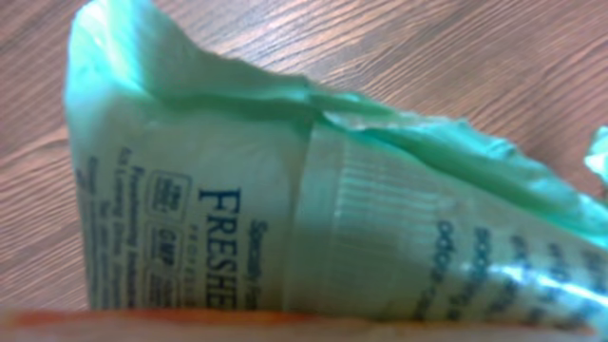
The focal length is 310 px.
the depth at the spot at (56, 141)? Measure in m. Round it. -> 0.25 m
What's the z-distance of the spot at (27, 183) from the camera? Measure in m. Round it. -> 0.26 m
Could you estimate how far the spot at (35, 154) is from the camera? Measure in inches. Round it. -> 10 in
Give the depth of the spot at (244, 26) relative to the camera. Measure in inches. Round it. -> 10 in
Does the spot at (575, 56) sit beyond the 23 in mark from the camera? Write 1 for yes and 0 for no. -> 0
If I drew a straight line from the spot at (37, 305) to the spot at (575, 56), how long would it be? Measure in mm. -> 563 mm
